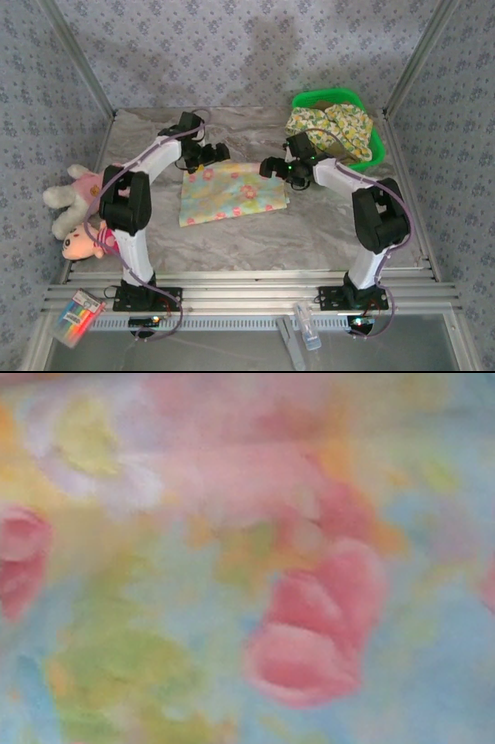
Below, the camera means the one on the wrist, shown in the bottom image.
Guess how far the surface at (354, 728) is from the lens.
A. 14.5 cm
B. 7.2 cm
A. 14.5 cm
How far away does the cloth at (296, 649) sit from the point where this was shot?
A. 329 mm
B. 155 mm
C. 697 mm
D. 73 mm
B. 155 mm
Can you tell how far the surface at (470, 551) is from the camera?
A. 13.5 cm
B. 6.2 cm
A. 13.5 cm
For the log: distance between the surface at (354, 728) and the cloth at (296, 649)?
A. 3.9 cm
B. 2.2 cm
B. 2.2 cm
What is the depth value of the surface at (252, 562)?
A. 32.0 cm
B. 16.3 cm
B. 16.3 cm
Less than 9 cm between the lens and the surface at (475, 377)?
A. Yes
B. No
B. No
